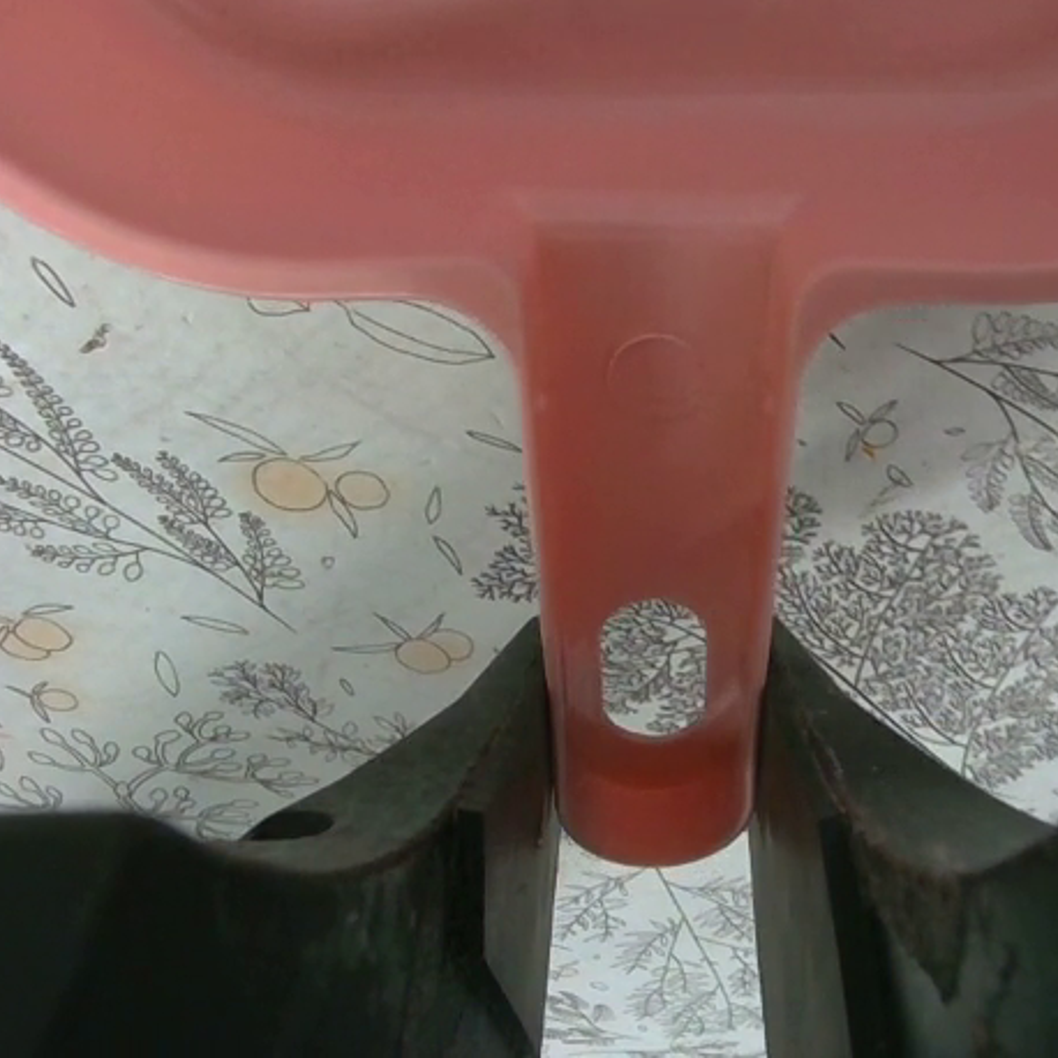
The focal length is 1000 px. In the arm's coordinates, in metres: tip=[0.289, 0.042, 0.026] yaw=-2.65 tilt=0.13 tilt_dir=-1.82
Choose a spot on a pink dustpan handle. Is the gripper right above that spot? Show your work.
Pink dustpan handle: at (654, 308)
Where the gripper would land: (655, 637)
Gap right in the image ≈ 0.000 m
Gap up in the image ≈ 0.067 m
Image right, in the arm's axes = (cos(yaw), sin(yaw)) = (cos(-2.65), sin(-2.65)) = (-0.882, -0.472)
Image up, in the arm's axes = (-sin(yaw), cos(yaw)) = (0.472, -0.882)
Move = gap right × image right + gap up × image up = 0.000 × (-0.882, -0.472) + 0.067 × (0.472, -0.882) = (0.032, -0.059) m
Target = tip + move = (0.289, 0.042) + (0.032, -0.059) = (0.321, -0.017) m
Length of the move = √(0.032² + (-0.059)²) = 0.067 m
Lined up (within 0.02 m)? 0.067 ≥ 0.02, so no
